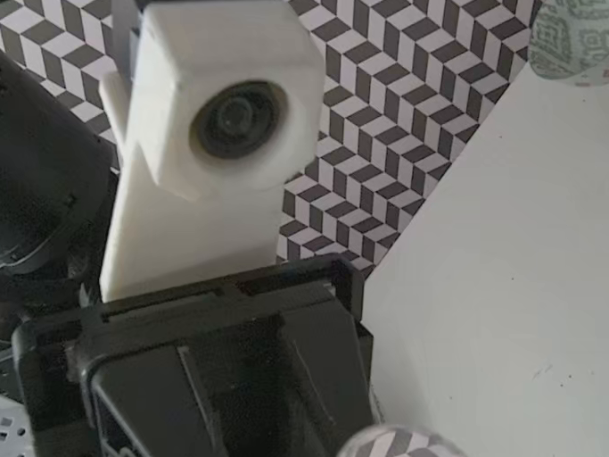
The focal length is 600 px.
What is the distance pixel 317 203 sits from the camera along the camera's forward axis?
663 mm

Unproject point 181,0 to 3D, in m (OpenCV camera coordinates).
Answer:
(-0.023, -0.040, 0.113)

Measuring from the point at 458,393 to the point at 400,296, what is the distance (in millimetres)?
129

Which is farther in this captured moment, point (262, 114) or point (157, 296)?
point (157, 296)

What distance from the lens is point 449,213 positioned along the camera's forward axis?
0.570m

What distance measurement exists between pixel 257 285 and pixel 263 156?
0.167 ft

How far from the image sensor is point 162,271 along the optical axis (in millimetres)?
157

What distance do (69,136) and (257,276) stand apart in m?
0.088

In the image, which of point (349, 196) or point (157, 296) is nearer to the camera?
point (157, 296)

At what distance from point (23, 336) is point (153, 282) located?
0.119ft

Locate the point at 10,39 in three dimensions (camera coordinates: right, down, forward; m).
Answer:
(-0.262, -0.155, 0.526)

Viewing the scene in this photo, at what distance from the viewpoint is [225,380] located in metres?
0.157

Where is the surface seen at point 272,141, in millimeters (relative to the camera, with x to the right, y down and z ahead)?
(-7, -16, 125)

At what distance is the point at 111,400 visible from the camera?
0.131m

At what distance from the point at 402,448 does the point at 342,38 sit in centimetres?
54.0

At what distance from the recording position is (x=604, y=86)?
1.419 feet

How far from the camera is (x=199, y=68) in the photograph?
0.108m

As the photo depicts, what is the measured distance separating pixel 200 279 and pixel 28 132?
0.267 ft

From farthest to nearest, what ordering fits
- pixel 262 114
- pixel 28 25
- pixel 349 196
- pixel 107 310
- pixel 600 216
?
1. pixel 349 196
2. pixel 28 25
3. pixel 600 216
4. pixel 107 310
5. pixel 262 114

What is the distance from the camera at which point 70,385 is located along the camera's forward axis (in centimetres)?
15.3

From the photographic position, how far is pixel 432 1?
58.7 centimetres

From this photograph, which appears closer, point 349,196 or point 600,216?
point 600,216

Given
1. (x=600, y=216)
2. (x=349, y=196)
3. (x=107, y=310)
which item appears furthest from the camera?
(x=349, y=196)
